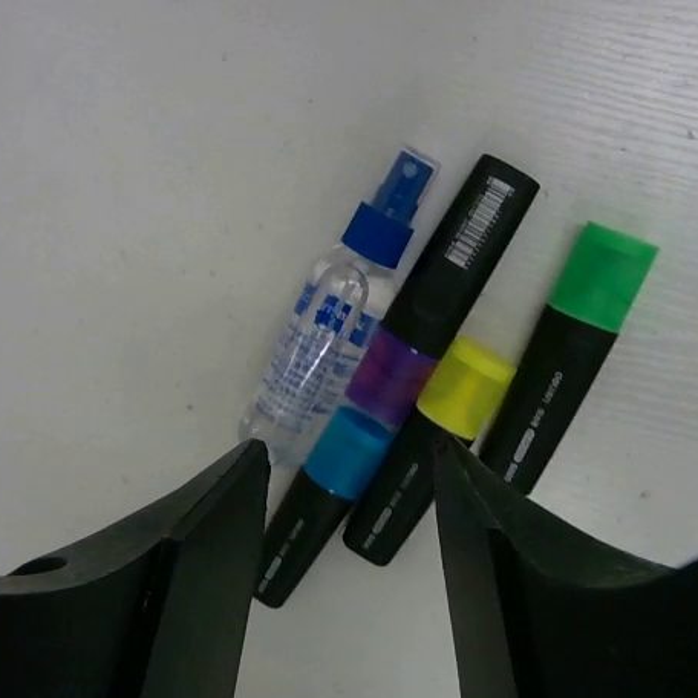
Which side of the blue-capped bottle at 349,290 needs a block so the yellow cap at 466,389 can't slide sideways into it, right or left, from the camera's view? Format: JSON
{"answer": "right"}
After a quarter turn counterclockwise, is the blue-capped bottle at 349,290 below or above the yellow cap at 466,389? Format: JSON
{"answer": "below"}
